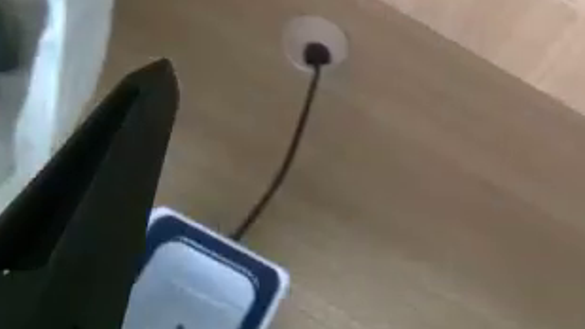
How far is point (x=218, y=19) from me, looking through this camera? 21.3 inches
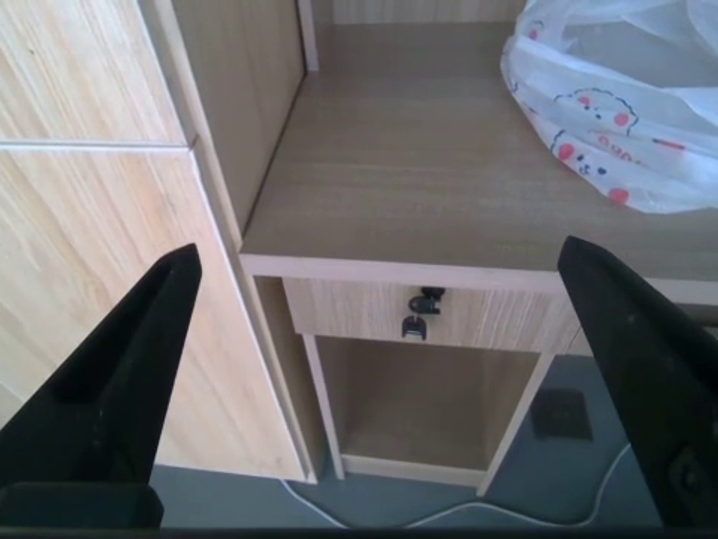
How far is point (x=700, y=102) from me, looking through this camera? 15.2 inches
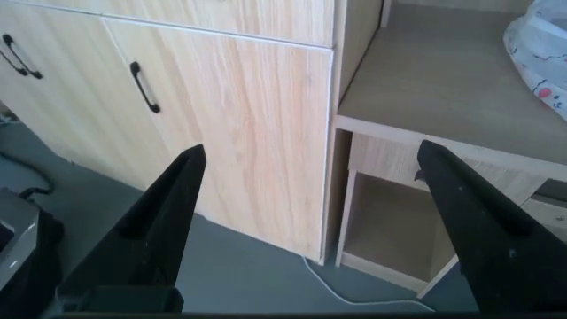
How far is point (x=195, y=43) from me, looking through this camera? 18.2 inches
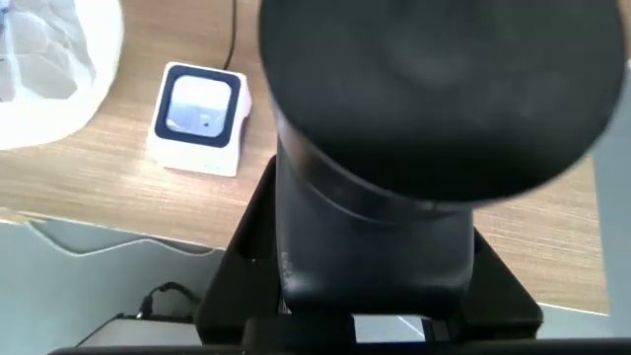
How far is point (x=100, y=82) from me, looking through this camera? 16.3 inches
